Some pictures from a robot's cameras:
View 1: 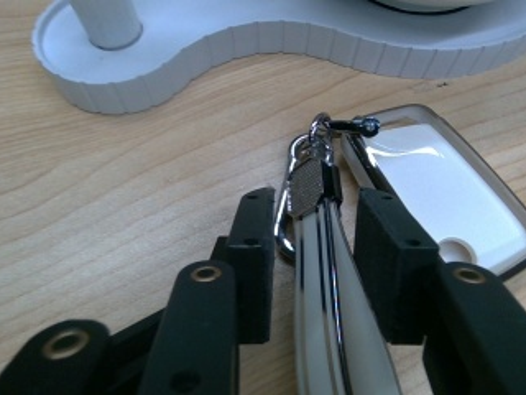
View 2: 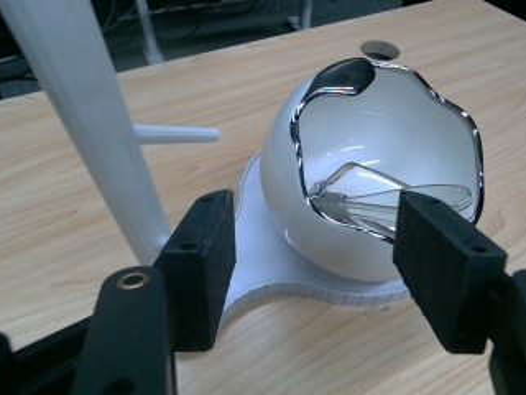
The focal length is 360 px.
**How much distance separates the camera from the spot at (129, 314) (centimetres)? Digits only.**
6.0

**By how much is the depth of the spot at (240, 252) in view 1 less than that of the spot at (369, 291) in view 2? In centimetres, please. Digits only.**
20.5

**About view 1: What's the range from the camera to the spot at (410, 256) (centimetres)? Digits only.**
7.3

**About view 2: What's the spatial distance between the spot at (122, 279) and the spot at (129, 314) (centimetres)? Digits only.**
1.1

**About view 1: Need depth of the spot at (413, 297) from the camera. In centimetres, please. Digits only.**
7.6

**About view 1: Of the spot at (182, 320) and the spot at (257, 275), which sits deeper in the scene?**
spot at (257, 275)

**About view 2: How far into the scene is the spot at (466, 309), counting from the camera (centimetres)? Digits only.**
7.3

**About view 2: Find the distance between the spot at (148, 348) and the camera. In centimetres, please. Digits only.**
5.3

